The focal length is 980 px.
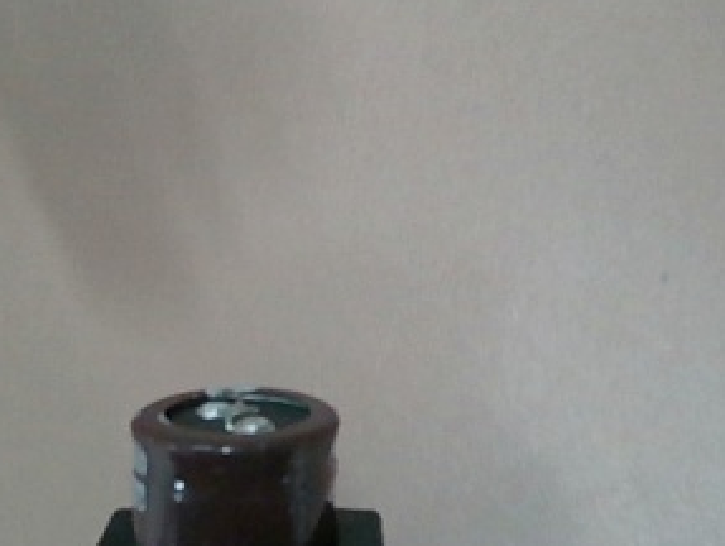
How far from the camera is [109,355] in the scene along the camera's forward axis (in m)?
0.26

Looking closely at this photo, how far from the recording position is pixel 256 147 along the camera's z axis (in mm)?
247

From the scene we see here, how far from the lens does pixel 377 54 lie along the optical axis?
0.24 m

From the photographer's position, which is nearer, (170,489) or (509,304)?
(170,489)

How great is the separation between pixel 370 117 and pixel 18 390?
0.12 metres

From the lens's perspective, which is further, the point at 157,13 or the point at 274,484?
the point at 157,13

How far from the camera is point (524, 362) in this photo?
26.4cm

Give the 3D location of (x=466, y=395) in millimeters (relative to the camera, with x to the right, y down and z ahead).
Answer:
(27, 32, 265)

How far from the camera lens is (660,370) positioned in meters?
0.27

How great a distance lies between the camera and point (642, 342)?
0.863 feet

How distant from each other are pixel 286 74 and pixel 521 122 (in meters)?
0.06

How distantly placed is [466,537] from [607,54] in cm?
13.5

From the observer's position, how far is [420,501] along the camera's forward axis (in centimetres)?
27.3

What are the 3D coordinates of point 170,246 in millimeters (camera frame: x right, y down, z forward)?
(-50, -7, 253)

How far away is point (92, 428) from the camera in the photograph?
26.5 centimetres

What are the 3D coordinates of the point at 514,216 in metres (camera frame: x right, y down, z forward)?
(0.038, -0.015, 0.253)

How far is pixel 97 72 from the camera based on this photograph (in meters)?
0.24

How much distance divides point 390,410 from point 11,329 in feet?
0.34

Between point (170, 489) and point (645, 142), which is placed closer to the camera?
point (170, 489)

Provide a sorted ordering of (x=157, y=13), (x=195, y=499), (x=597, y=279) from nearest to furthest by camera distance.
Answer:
(x=195, y=499) < (x=157, y=13) < (x=597, y=279)

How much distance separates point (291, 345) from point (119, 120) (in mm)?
74

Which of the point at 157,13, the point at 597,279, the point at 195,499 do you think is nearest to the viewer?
the point at 195,499

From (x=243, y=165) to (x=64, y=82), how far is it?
50 mm
